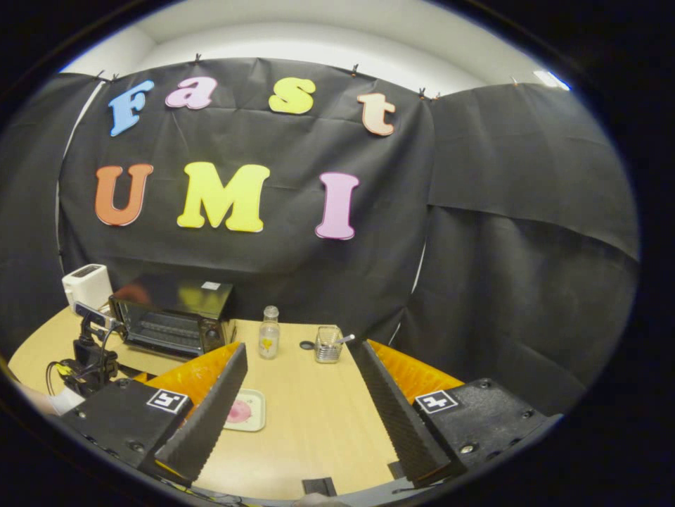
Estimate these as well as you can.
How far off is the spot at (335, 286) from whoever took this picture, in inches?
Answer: Somewhere near 33.7 inches.
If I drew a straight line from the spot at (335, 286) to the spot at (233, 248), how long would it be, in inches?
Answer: Around 15.7 inches, point to point.
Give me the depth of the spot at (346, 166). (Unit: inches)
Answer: That's 31.0 inches.
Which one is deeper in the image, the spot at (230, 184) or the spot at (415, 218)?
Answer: The spot at (415, 218) is the farther one.
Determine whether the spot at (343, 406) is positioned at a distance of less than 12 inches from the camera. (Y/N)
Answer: N.
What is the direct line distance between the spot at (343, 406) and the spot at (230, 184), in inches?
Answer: Close to 31.5 inches.
